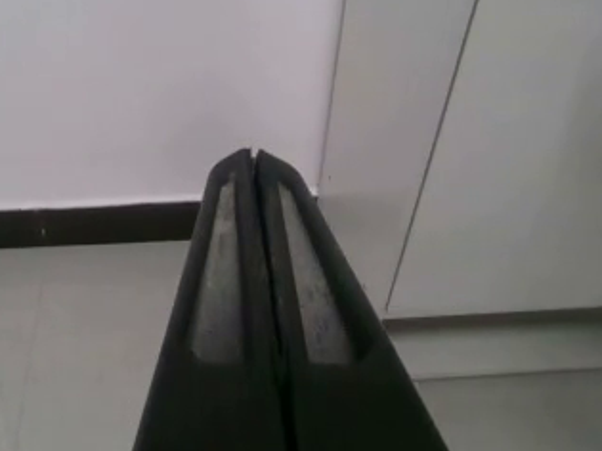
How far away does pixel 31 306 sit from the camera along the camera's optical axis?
2.297 ft

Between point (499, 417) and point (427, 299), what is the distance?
19.6cm

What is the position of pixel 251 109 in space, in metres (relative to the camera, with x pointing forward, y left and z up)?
(0.696, 0.059, 0.131)

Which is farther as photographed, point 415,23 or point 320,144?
point 320,144

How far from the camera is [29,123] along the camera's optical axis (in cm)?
64.3

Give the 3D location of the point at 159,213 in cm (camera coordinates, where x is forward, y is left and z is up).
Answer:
(75.5, 17.8, 1.6)

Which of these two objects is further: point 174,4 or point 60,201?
point 60,201

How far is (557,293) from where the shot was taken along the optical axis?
0.65 m

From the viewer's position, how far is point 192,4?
599mm

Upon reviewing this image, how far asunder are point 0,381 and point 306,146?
0.44 metres

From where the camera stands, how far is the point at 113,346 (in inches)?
27.06

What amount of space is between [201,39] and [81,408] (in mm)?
407

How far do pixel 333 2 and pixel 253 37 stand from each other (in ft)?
0.29

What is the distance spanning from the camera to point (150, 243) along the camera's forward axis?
0.78m

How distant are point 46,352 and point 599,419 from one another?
0.61m

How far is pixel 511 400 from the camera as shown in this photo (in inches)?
28.71

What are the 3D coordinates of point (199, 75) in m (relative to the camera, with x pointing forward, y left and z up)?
(0.653, 0.111, 0.161)

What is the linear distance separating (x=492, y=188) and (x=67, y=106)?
43.1 cm

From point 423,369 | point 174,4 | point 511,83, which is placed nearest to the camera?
point 511,83

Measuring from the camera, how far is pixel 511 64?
1.423 ft

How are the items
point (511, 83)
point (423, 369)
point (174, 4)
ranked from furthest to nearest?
point (423, 369) → point (174, 4) → point (511, 83)

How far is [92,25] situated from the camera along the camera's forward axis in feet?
1.93

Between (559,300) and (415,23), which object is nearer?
(415,23)
